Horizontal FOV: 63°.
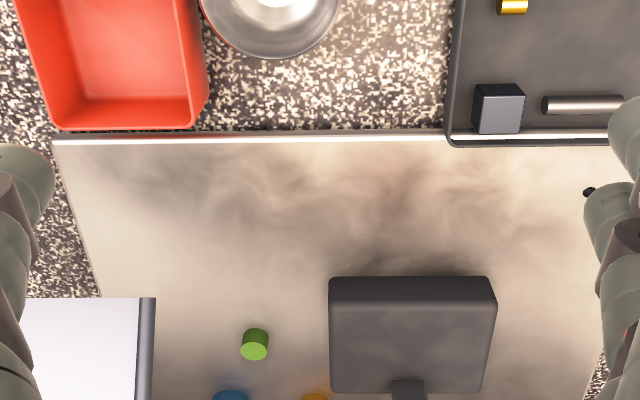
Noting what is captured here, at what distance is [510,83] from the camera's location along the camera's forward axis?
0.42 metres

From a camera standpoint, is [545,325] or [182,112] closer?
[182,112]

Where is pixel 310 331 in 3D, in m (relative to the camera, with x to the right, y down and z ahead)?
(-0.010, 0.141, 0.560)

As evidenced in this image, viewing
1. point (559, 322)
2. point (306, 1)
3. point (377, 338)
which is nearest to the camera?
point (306, 1)

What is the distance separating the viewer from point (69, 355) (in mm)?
369

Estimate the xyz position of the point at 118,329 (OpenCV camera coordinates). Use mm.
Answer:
(-144, 92, 371)

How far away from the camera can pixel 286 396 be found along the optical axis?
0.62m

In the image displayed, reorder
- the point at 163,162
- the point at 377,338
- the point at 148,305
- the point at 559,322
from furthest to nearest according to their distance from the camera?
the point at 559,322 → the point at 377,338 → the point at 163,162 → the point at 148,305

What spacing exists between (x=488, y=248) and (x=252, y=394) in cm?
32.7

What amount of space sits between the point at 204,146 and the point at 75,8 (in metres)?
0.14

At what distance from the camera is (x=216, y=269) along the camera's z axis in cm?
51.7

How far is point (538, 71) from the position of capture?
0.42 meters

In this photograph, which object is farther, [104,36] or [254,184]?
[254,184]

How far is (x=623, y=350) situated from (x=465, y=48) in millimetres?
364

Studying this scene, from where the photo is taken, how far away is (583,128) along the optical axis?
0.43 meters

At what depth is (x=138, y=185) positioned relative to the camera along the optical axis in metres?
0.47

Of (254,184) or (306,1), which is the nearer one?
(306,1)

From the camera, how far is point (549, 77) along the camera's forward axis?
0.42 meters

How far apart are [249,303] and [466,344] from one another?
0.724 feet

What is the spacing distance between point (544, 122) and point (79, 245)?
1.499ft

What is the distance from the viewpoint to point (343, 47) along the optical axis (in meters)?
0.42

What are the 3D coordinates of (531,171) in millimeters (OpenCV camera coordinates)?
(183, -25, 452)

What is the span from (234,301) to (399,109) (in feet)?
0.85
